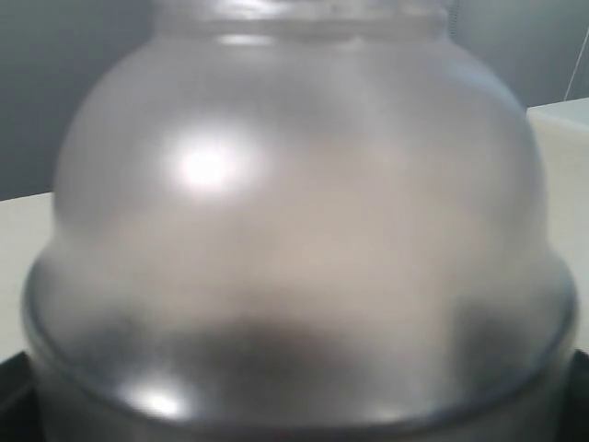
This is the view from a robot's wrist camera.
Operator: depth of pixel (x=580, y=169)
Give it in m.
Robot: ~0.597 m
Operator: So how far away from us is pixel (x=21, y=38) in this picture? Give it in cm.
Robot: ~63.4 cm
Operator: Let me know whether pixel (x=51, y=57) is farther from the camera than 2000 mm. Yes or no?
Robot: no
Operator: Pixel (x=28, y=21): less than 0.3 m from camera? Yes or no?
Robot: no
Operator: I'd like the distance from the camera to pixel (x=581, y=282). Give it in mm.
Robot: ~364 mm
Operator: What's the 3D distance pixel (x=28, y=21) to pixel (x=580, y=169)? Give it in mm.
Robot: ~767 mm
